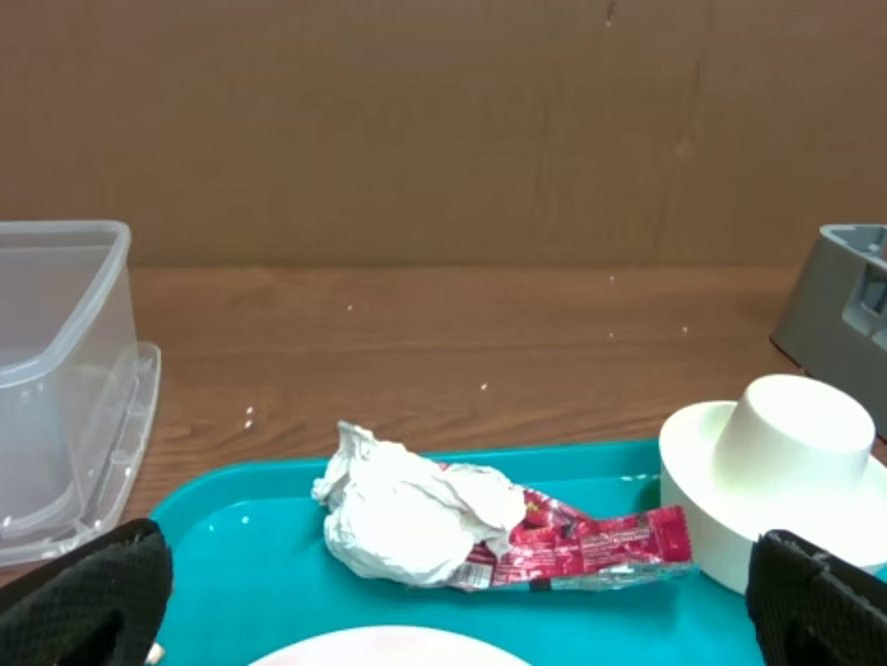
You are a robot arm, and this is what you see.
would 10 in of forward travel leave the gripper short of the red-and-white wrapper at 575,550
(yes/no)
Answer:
no
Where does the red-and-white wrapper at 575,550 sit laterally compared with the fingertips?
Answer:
Looks like 0.053 m right.
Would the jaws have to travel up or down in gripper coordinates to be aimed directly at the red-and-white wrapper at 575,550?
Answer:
Move down.
